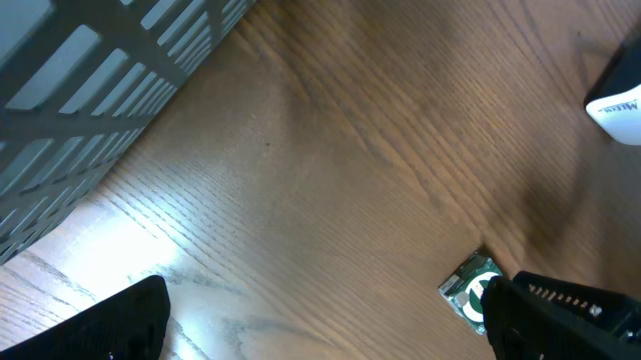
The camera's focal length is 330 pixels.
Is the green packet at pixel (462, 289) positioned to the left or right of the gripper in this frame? right
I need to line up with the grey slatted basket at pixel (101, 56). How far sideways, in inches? left 3.0 in
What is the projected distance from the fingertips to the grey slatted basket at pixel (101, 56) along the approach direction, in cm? 4.7 cm
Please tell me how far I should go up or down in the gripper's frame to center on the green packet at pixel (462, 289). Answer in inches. down 7.2 in
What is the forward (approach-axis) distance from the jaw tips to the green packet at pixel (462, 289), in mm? 187 mm
